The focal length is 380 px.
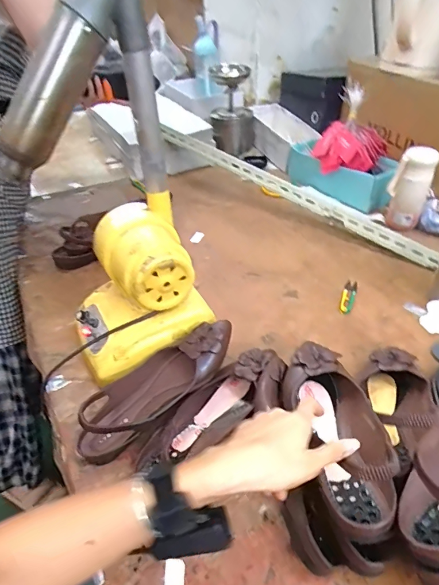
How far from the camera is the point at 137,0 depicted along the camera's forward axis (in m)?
0.46

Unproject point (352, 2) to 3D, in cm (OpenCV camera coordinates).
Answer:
(43.3, -92.9, 131.2)

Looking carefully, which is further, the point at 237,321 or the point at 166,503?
the point at 237,321

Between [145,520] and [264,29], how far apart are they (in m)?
1.41

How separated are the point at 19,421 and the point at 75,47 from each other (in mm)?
837

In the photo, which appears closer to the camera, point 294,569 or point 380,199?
point 294,569

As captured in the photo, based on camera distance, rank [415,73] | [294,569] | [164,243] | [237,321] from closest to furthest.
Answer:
[294,569] → [164,243] → [237,321] → [415,73]

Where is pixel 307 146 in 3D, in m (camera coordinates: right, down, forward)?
(0.249, -0.406, 1.112)

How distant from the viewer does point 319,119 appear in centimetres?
115.5

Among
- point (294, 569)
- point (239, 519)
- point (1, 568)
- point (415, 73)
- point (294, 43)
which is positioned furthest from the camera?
point (294, 43)

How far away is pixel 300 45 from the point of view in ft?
4.39

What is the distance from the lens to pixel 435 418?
38.5 cm

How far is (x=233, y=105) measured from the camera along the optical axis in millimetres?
1216

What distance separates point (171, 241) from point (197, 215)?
473mm

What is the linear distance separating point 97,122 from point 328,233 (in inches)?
35.93

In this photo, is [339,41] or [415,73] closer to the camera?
[415,73]

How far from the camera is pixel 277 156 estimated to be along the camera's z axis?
3.954 feet

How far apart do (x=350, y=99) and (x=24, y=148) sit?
0.76 metres

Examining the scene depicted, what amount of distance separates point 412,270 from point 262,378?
450 mm

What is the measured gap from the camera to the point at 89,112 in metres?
1.36

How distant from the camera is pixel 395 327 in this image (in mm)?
677

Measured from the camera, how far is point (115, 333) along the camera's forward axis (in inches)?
23.25

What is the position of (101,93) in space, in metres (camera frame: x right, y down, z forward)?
(-0.287, -0.481, 0.995)
